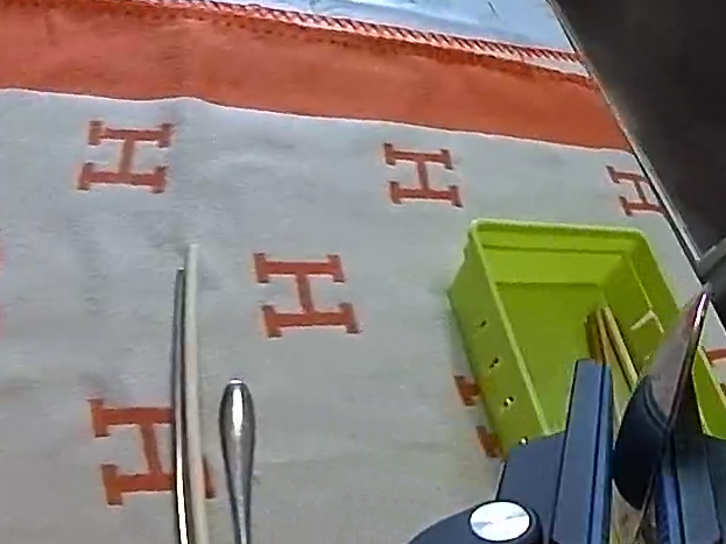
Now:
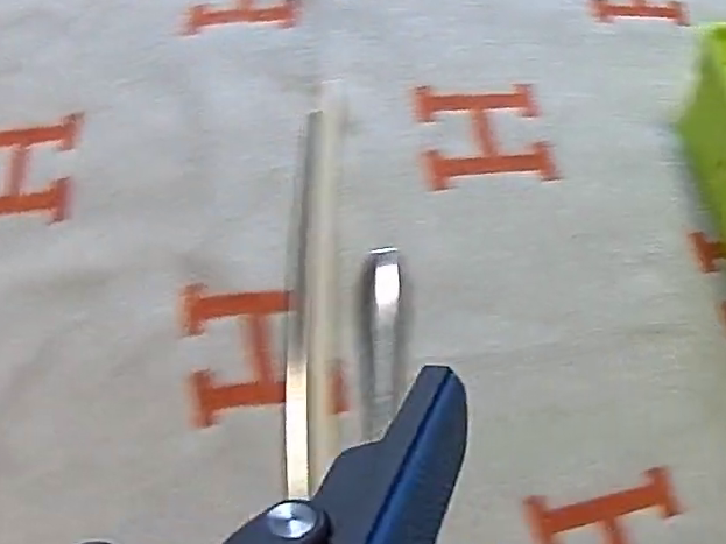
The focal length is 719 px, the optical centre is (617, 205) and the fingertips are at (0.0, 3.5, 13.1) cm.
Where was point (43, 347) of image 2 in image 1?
out of view
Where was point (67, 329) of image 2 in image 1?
out of view
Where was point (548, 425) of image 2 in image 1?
[352, 510]
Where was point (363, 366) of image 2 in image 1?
[225, 465]
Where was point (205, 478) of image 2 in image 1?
out of view
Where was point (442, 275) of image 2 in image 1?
[275, 401]
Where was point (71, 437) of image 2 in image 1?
[8, 508]
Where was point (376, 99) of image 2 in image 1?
[226, 261]
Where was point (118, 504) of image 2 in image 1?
out of view
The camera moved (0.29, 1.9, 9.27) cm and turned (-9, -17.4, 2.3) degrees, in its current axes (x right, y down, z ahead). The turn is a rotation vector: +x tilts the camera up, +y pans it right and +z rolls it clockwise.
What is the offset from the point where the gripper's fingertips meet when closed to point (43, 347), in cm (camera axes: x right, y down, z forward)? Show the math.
Same point in image 1: out of view, so can't triangulate
Depth: about 16.0 cm
Right of the camera: about -17.1 cm
Down from the camera: about 4.2 cm
Offset = (right, down, depth) - fingertips = (-17.1, 4.2, 16.0) - (0.0, 3.5, 13.1) = (-17.1, 0.7, 2.9) cm
Between the fingers? no
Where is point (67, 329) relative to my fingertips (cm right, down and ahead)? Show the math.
Same point in image 1: out of view, so can't triangulate
Depth: about 16.6 cm
Right of the camera: about -16.5 cm
Down from the camera: about 3.7 cm
Offset = (right, down, depth) - fingertips = (-16.5, 3.7, 16.6) - (0.0, 3.5, 13.1) = (-16.5, 0.2, 3.5) cm
Between the fingers? no
